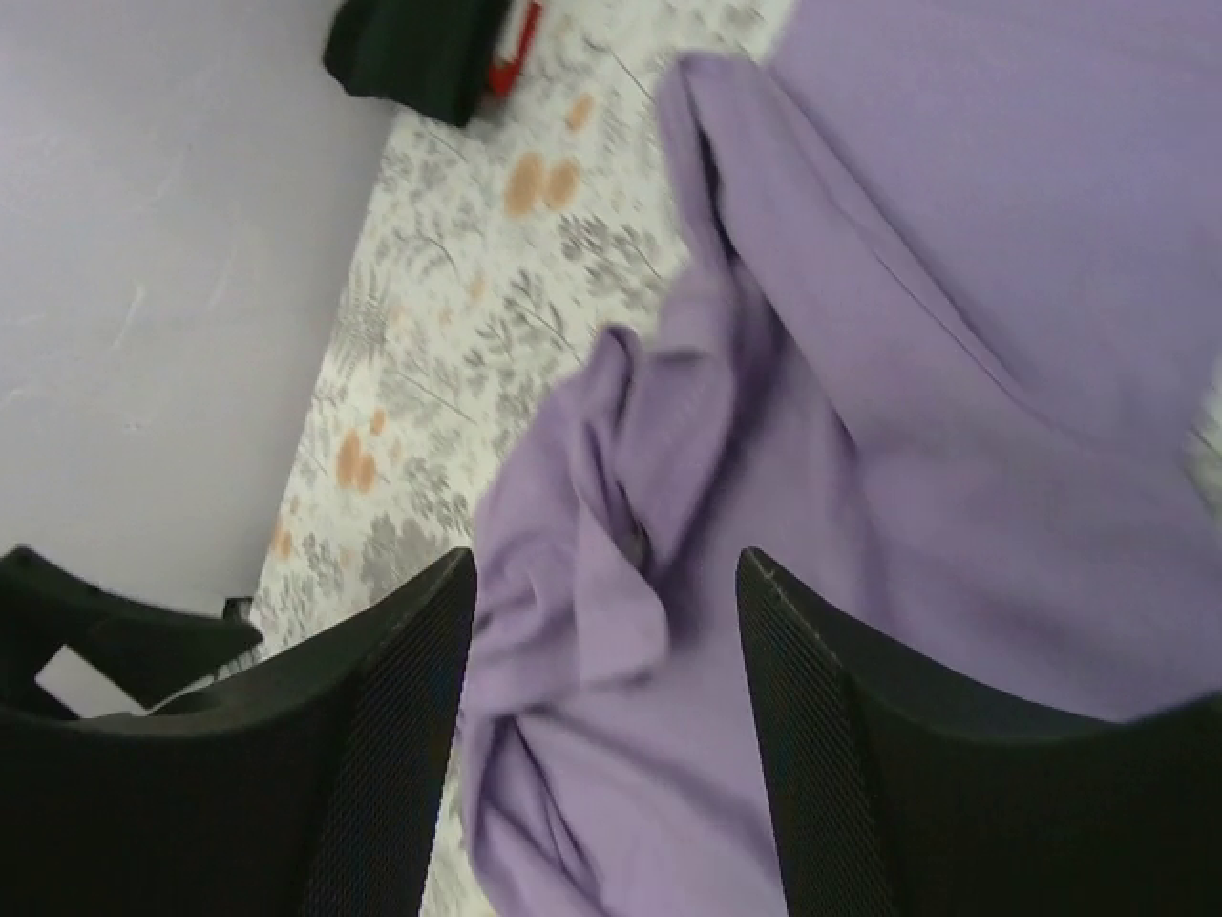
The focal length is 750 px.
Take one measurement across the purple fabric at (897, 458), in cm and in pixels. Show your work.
Actual size ≈ 23.5 cm
Edge pixels: (510, 458), (1182, 458)
Size in pixels = 1182 - 510 = 672 px
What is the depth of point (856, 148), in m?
0.264
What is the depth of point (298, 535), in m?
0.645
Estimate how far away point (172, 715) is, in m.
0.069
